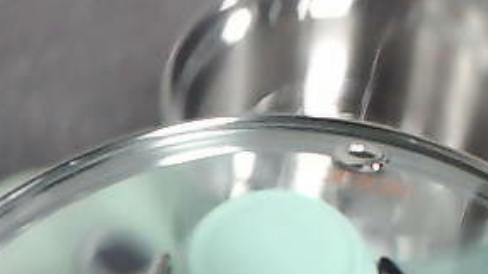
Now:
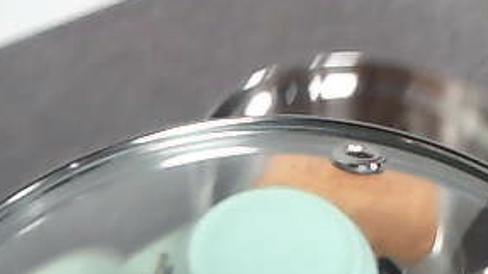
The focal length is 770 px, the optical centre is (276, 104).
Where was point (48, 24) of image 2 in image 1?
out of view
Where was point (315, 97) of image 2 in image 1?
[303, 16]
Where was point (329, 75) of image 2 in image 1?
out of view
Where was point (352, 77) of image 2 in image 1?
out of view
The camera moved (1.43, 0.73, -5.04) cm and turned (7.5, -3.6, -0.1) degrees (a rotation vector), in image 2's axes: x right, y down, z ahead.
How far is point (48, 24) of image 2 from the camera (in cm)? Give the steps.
In image 1: out of view, so can't triangulate
Depth ≈ 70.0 cm
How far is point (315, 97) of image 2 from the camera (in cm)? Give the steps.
In image 1: (303, 16)
Lens distortion: small
Without the rotation = (303, 16) rotated by (-7.5, 3.6, 0.1) degrees = (351, 117)
Shift in x = 351 − 315 = 36 px
Pixels from centre = 351 − 276 = 75 px
Depth = (focal length × move right − pixels from centre × move ahead) / shift = (770 × 1.43 − 75 × (-5.04)) / 36 = (1101.1 − (-378)) / 36 = 1479.1 / 36 = 41.1 cm
